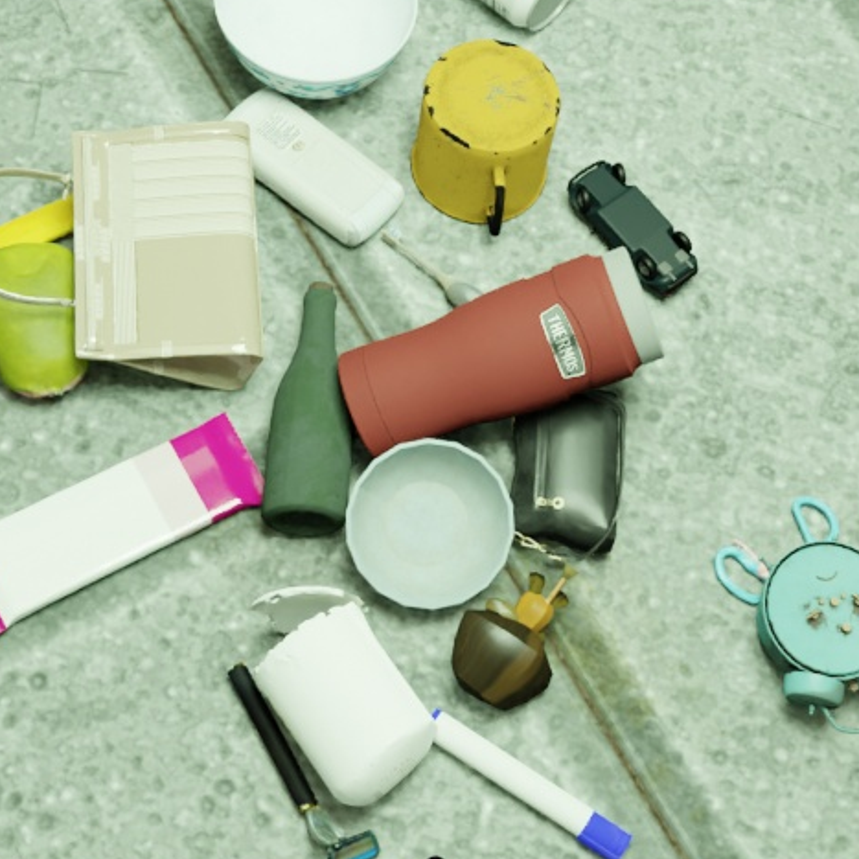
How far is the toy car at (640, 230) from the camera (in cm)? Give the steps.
Edge pixels: (580, 171), (684, 285)
True size across the view: about 11.1 cm
Apparent size = sqrt((684 - 580)^2 + (285 - 171)^2) = 154 px
Focal length: about 1690 px
Depth = focal length * true size / apparent size = 1690 * 11.1 / 154 = 121.8 cm
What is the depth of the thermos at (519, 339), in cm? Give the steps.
Edge pixels: (348, 413), (649, 300)
True size across the view: about 21.0 cm
Apparent size = sqrt((649 - 348)^2 + (413 - 300)^2) = 322 px
Depth = focal length * true size / apparent size = 1690 * 21.0 / 322 = 110.2 cm
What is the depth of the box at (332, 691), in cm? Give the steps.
Edge pixels: (292, 628), (398, 785)
True size across the view: about 11.4 cm
Apparent size = sqrt((398 - 292)^2 + (785 - 628)^2) = 189 px
Depth = focal length * true size / apparent size = 1690 * 11.4 / 189 = 101.9 cm
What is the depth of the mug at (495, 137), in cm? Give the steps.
Edge pixels: (492, 39), (494, 235)
True size across the view: about 13.8 cm
Apparent size = sqrt((494 - 492)^2 + (235 - 39)^2) = 196 px
Depth = focal length * true size / apparent size = 1690 * 13.8 / 196 = 119.0 cm
